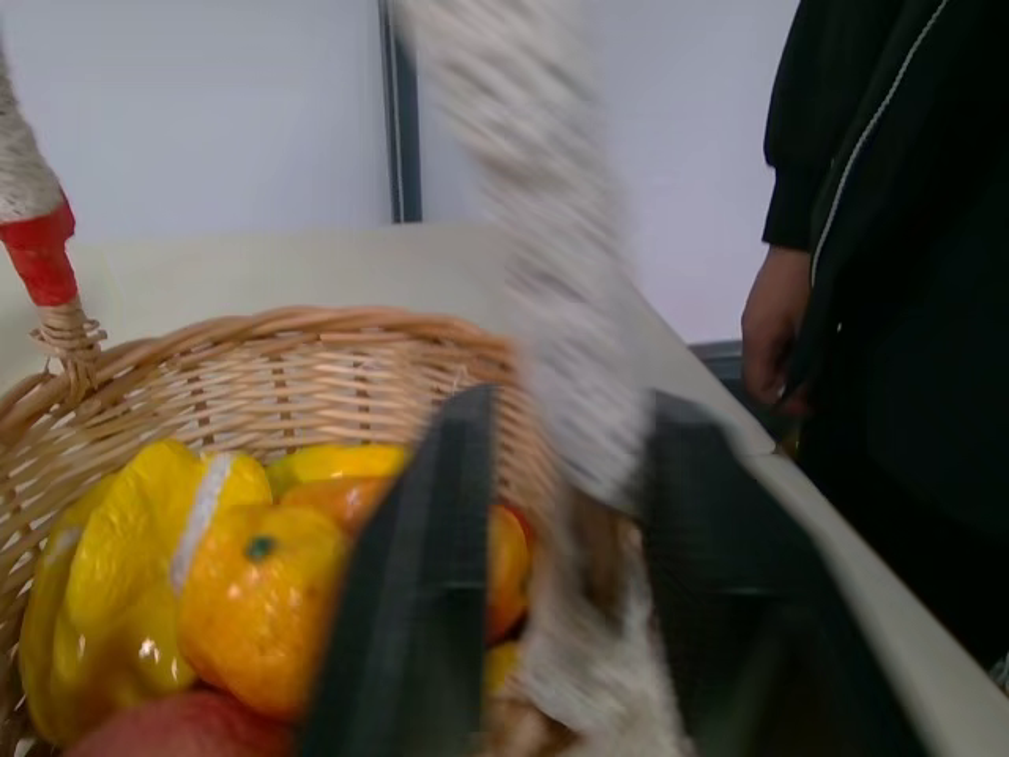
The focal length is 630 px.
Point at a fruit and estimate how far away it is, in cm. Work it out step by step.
Location: (268, 563)
Edges: (231, 692), (285, 508)
Apparent size = sqrt((285 - 231)^2 + (692 - 508)^2) = 192 px
Actual size: about 4.9 cm
Depth = focal length * actual size / apparent size = 630 * 4.9 / 192 = 16.1 cm
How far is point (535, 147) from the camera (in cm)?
6.6
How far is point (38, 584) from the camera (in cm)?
19.6
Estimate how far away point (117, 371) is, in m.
0.220
